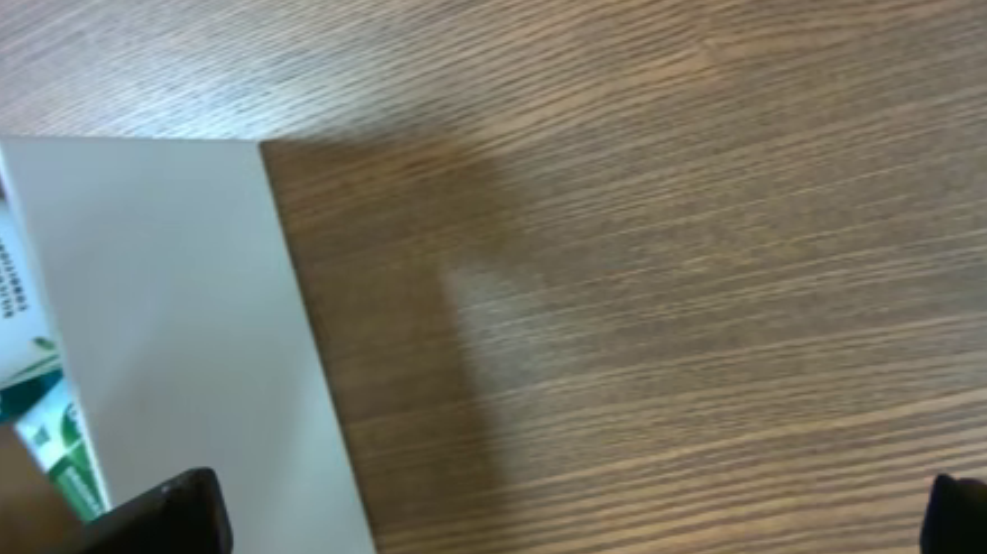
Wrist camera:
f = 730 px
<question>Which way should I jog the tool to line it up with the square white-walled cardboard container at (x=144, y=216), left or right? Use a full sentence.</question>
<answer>To line up with the square white-walled cardboard container at (x=144, y=216), the gripper must shift left.</answer>
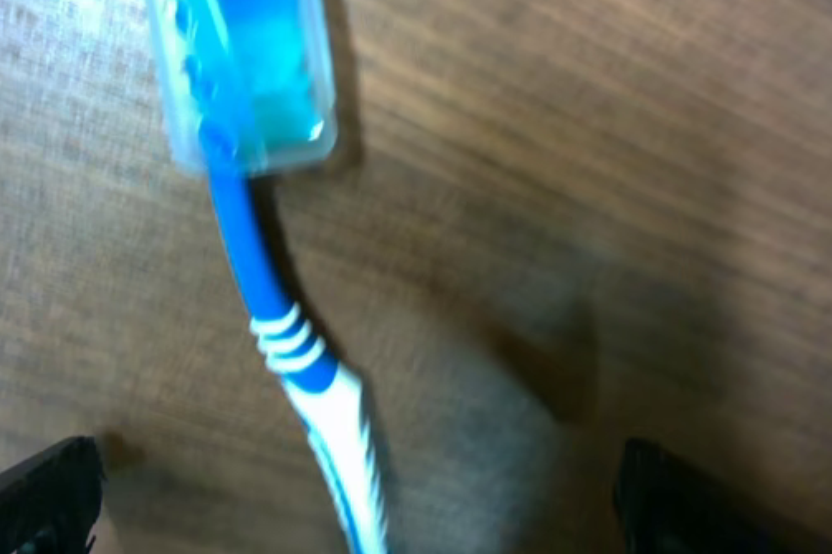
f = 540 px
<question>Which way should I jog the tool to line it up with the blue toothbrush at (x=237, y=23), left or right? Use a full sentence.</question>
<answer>To line up with the blue toothbrush at (x=237, y=23), the gripper must shift left.</answer>
